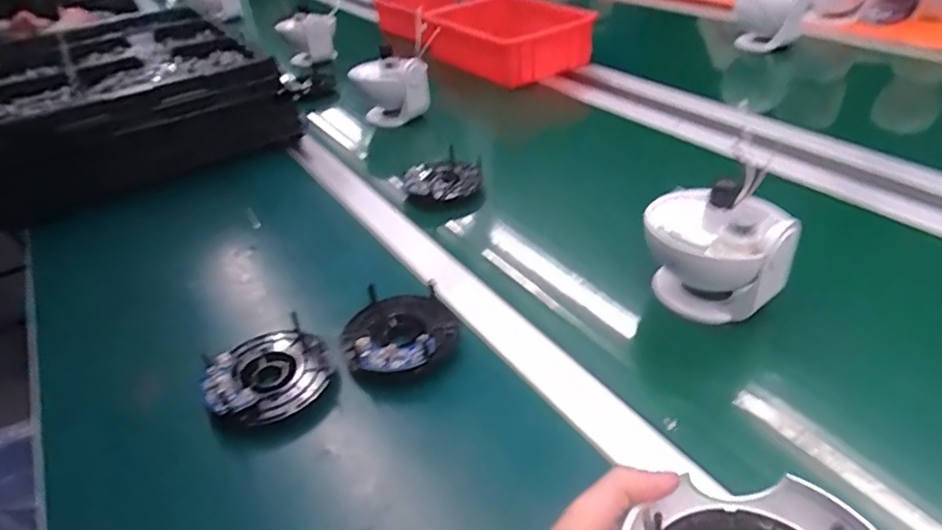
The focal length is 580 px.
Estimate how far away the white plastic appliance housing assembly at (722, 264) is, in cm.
52.4
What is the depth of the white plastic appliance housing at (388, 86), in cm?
92.0
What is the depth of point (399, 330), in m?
0.500
